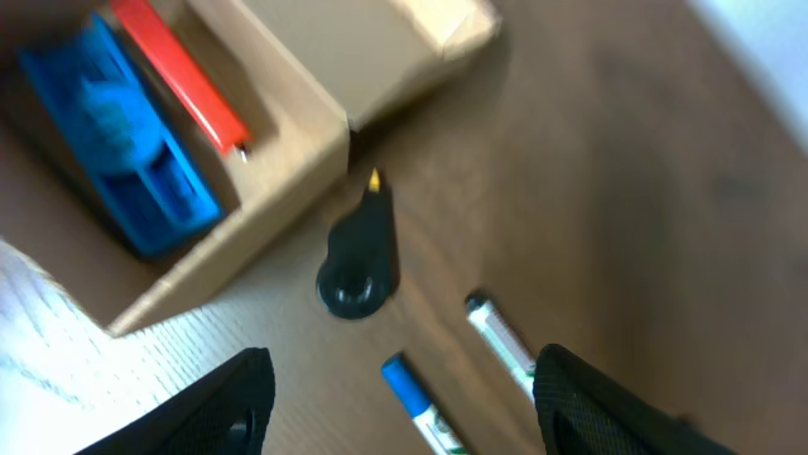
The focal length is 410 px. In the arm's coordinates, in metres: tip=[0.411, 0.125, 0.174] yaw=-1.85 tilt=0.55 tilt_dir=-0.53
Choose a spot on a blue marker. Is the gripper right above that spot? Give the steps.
Blue marker: at (431, 424)
Where the gripper would land: (361, 308)
Offset right in the picture ≈ 0.046 m
Offset up in the picture ≈ -0.075 m
Picture right, in the arm's axes = (cos(yaw), sin(yaw)) = (cos(-1.85), sin(-1.85)) = (-0.276, -0.961)
Picture up, in the arm's axes = (-sin(yaw), cos(yaw)) = (0.961, -0.276)
Move = offset right × picture right + offset up × picture up = 0.046 × (-0.276, -0.961) + (-0.075) × (0.961, -0.276) = (-0.085, -0.024) m
Goal = tip + move = (0.411, 0.125) + (-0.085, -0.024) = (0.326, 0.101) m
Distance to move = √((-0.085)² + (-0.024)²) = 0.088 m
Lined up (within 0.02 m)? 0.088 ≥ 0.02, so no
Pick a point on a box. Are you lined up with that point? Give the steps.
Box: at (82, 260)
Where the gripper would land: (361, 308)
Offset right in the picture ≈ -0.137 m
Offset up in the picture ≈ 0.027 m
Picture right, in the arm's axes = (cos(yaw), sin(yaw)) = (cos(-1.85), sin(-1.85)) = (-0.276, -0.961)
Picture up, in the arm's axes = (-sin(yaw), cos(yaw)) = (0.961, -0.276)
Move = offset right × picture right + offset up × picture up = -0.137 × (-0.276, -0.961) + 0.027 × (0.961, -0.276) = (0.064, 0.124) m
Goal = tip + move = (0.411, 0.125) + (0.064, 0.124) = (0.475, 0.249) m
Distance to move = √(0.064² + 0.124²) = 0.140 m
Lined up (within 0.02 m)? 0.140 ≥ 0.02, so no
